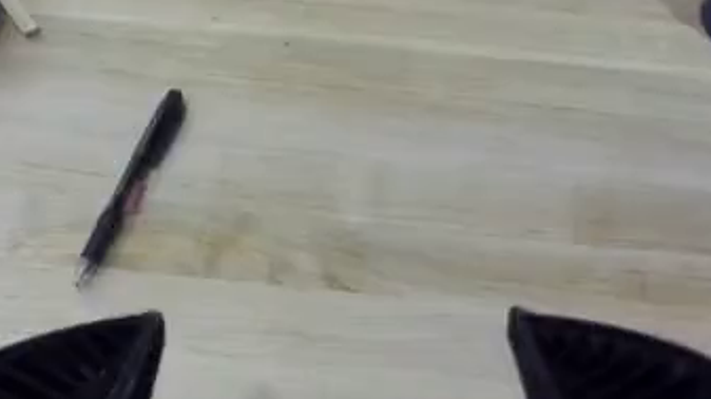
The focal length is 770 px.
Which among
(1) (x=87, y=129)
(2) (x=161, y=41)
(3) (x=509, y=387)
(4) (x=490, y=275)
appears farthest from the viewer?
(2) (x=161, y=41)

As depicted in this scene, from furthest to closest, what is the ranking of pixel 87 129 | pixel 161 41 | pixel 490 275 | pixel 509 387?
1. pixel 161 41
2. pixel 87 129
3. pixel 490 275
4. pixel 509 387

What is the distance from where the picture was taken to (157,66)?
518 millimetres

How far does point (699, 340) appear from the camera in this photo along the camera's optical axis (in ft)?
1.467

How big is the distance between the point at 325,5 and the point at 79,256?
0.244m

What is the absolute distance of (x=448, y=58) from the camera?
53.7 cm

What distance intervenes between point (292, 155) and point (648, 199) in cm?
22.5

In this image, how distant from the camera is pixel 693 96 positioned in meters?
0.533

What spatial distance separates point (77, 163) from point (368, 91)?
19.2 cm

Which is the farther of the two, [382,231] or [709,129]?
[709,129]

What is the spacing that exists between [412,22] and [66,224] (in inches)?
10.61

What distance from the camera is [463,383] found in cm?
42.6

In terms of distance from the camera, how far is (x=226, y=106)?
1.661 feet

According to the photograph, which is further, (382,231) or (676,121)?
(676,121)

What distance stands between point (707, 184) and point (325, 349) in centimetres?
26.6

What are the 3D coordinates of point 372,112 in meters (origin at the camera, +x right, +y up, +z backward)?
(0.011, 0.056, -0.511)

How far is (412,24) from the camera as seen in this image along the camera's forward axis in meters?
0.548

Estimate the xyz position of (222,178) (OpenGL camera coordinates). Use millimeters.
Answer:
(-83, 13, -480)

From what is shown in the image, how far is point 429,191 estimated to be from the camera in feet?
1.590

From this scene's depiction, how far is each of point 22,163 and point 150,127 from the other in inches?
3.26

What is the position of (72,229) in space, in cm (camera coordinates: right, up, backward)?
(-17.0, -1.8, -45.7)

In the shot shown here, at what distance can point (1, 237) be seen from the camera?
45.1 cm

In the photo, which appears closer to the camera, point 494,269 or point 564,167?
point 494,269
